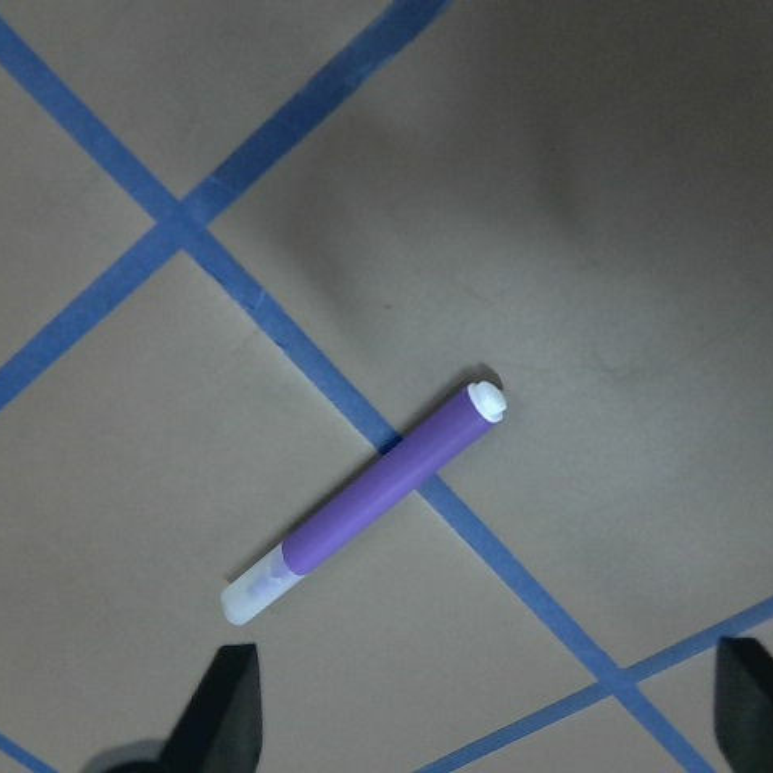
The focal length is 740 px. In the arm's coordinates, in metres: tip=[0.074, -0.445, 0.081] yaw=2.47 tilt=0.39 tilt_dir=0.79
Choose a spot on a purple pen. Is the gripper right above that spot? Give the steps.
Purple pen: pixel (475, 409)
Spot straight below the gripper: (474, 432)
Error right in the picture ≈ 0.000 m
Error up in the picture ≈ 0.016 m
Picture right, in the arm's axes = (cos(yaw), sin(yaw)) = (cos(2.47), sin(2.47)) = (-0.783, 0.622)
Picture up, in the arm's axes = (-sin(yaw), cos(yaw)) = (-0.622, -0.783)
Move = error right × picture right + error up × picture up = 0.000 × (-0.783, 0.622) + 0.016 × (-0.622, -0.783) = (-0.010, -0.013) m
Target = tip + move = (0.074, -0.445) + (-0.010, -0.013) = (0.064, -0.458) m
Length of the move = √((-0.010)² + (-0.013)²) = 0.016 m
Lined up (within 0.02 m)? 0.016 < 0.02, so yes
